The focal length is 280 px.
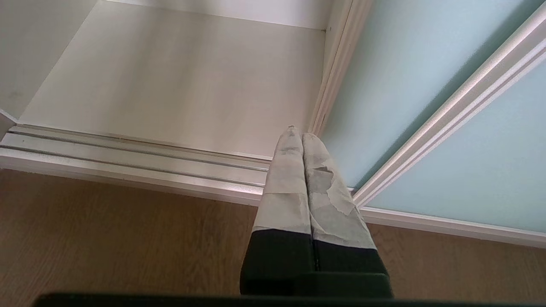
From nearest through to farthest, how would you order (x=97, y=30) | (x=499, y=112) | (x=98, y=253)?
(x=499, y=112), (x=98, y=253), (x=97, y=30)

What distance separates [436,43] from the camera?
0.844ft

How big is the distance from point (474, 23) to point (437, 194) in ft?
1.108

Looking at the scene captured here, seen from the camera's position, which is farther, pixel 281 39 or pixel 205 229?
pixel 281 39

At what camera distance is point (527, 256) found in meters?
0.681

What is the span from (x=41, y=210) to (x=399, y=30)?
2.705 ft

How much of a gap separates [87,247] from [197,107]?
0.417m

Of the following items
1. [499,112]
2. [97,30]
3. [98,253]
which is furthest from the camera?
[97,30]

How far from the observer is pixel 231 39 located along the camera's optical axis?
0.813 metres

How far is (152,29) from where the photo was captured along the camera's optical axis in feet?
2.675

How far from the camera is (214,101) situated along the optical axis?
0.723 m

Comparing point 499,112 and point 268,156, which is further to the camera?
point 268,156

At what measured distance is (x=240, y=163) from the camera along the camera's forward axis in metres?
0.661

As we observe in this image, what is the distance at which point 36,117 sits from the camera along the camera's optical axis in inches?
26.74

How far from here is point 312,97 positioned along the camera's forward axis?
74.0 cm

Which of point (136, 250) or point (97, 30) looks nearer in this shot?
point (136, 250)

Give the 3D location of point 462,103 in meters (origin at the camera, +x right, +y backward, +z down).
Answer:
(0.193, -0.279, -0.052)

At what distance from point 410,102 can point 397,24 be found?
12.0cm

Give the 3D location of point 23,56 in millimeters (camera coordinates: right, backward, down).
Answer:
(-607, -658, -238)

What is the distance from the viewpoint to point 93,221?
2.135 ft

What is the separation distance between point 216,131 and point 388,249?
51.1 cm

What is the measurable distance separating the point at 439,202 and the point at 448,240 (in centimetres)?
22.8

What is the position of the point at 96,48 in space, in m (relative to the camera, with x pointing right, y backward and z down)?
(-0.507, -0.774, -0.304)
